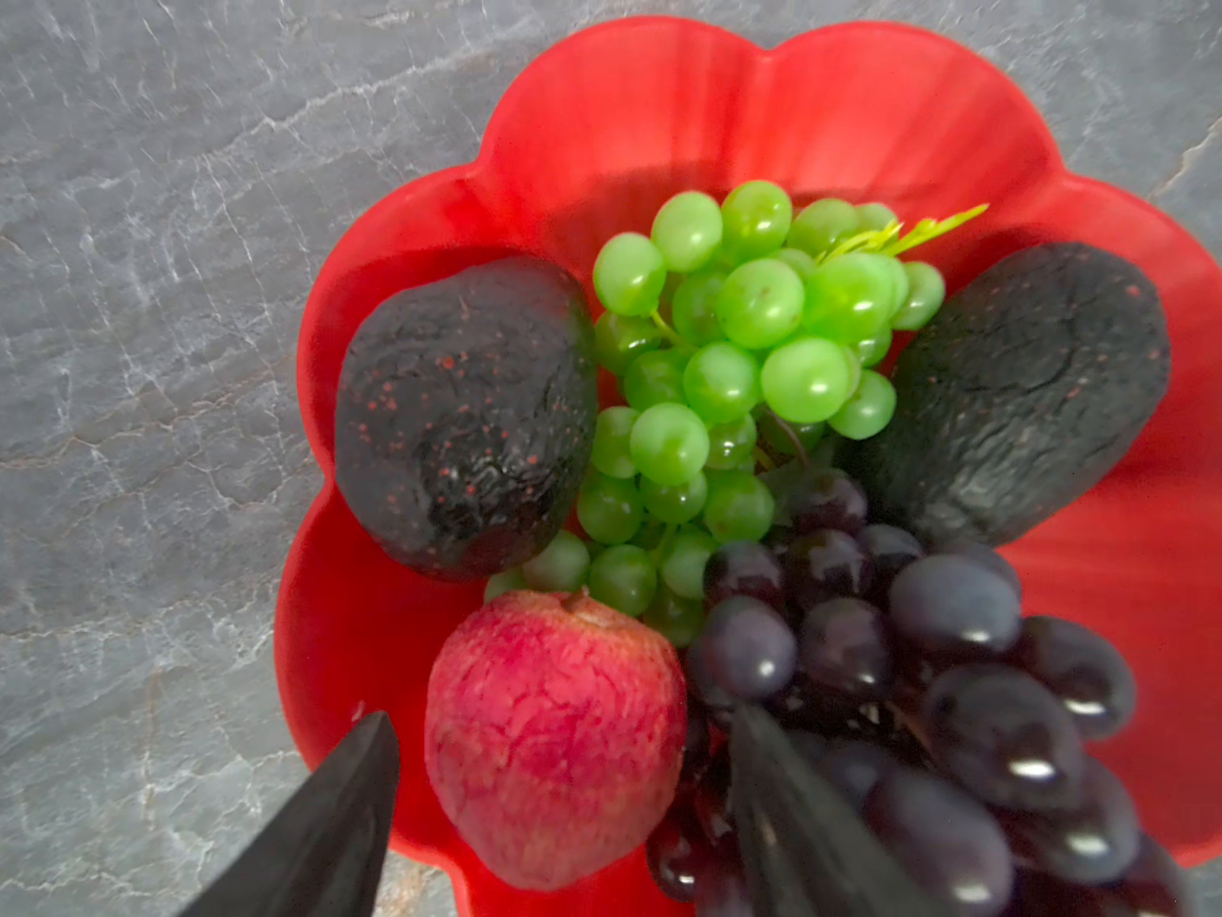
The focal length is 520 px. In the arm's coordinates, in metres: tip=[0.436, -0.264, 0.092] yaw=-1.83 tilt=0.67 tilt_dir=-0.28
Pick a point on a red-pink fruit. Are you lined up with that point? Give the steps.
Red-pink fruit: pixel (556, 738)
Where the gripper would land if it went straight down: (544, 749)
Gap right in the picture ≈ 0.002 m
Gap up in the picture ≈ 0.005 m
Picture right, in the arm's axes = (cos(yaw), sin(yaw)) = (cos(-1.83), sin(-1.83)) = (-0.256, -0.967)
Picture up, in the arm's axes = (-sin(yaw), cos(yaw)) = (0.967, -0.256)
Move = gap right × picture right + gap up × picture up = 0.002 × (-0.256, -0.967) + 0.005 × (0.967, -0.256) = (0.004, -0.003) m
Goal = tip + move = (0.436, -0.264) + (0.004, -0.003) = (0.440, -0.267) m
Distance to move = √(0.004² + (-0.003)²) = 0.005 m
Lined up (within 0.02 m)? 0.005 < 0.02, so yes
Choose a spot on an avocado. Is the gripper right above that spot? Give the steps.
Avocado: pixel (462, 421)
Where the gripper would land if it went straight down: (544, 749)
Gap right in the picture ≈ -0.015 m
Gap up in the picture ≈ 0.055 m
Picture right, in the arm's axes = (cos(yaw), sin(yaw)) = (cos(-1.83), sin(-1.83)) = (-0.256, -0.967)
Picture up, in the arm's axes = (-sin(yaw), cos(yaw)) = (0.967, -0.256)
Move = gap right × picture right + gap up × picture up = -0.015 × (-0.256, -0.967) + 0.055 × (0.967, -0.256) = (0.057, 0.000) m
Goal = tip + move = (0.436, -0.264) + (0.057, 0.000) = (0.493, -0.264) m
Distance to move = √(0.057² + 0.000²) = 0.057 m
Lined up (within 0.02 m)? 0.057 ≥ 0.02, so no
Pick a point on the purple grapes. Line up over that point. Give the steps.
Purple grapes: pixel (961, 674)
Where the gripper would land if it went straight down: (544, 749)
Gap right in the picture ≈ 0.066 m
Gap up in the picture ≈ 0.015 m
Picture right, in the arm's axes = (cos(yaw), sin(yaw)) = (cos(-1.83), sin(-1.83)) = (-0.256, -0.967)
Picture up, in the arm's axes = (-sin(yaw), cos(yaw)) = (0.967, -0.256)
Move = gap right × picture right + gap up × picture up = 0.066 × (-0.256, -0.967) + 0.015 × (0.967, -0.256) = (-0.002, -0.068) m
Goal = tip + move = (0.436, -0.264) + (-0.002, -0.068) = (0.434, -0.332) m
Distance to move = √((-0.002)² + (-0.068)²) = 0.068 m
Already lined up (within 0.02 m)? 0.068 ≥ 0.02, so no
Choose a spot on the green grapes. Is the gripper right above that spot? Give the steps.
Green grapes: pixel (747, 341)
Where the gripper would land if it went straight down: (544, 749)
Gap right in the picture ≈ 0.047 m
Gap up in the picture ≈ 0.078 m
Picture right, in the arm's axes = (cos(yaw), sin(yaw)) = (cos(-1.83), sin(-1.83)) = (-0.256, -0.967)
Picture up, in the arm's axes = (-sin(yaw), cos(yaw)) = (0.967, -0.256)
Move = gap right × picture right + gap up × picture up = 0.047 × (-0.256, -0.967) + 0.078 × (0.967, -0.256) = (0.063, -0.065) m
Goal = tip + move = (0.436, -0.264) + (0.063, -0.065) = (0.499, -0.329) m
Distance to move = √(0.063² + (-0.065)²) = 0.091 m
Lined up (within 0.02 m)? 0.091 ≥ 0.02, so no
